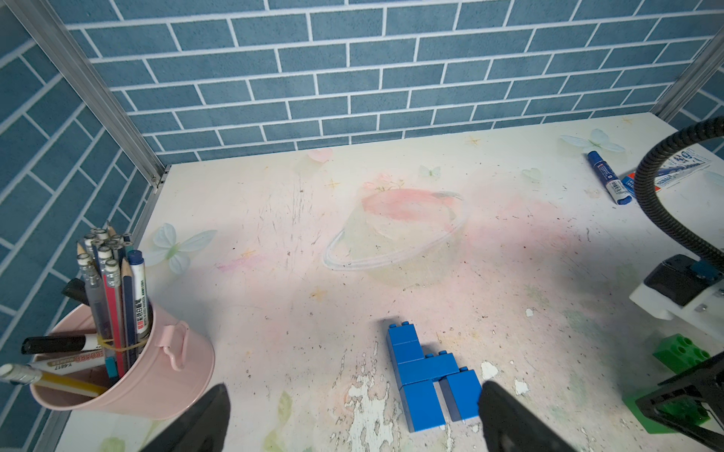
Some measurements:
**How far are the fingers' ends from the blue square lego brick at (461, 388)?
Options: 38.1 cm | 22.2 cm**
22.2 cm

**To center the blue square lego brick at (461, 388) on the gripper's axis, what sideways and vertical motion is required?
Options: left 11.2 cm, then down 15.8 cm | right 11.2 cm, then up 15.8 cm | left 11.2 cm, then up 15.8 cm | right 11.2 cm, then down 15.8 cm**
right 11.2 cm, then down 15.8 cm

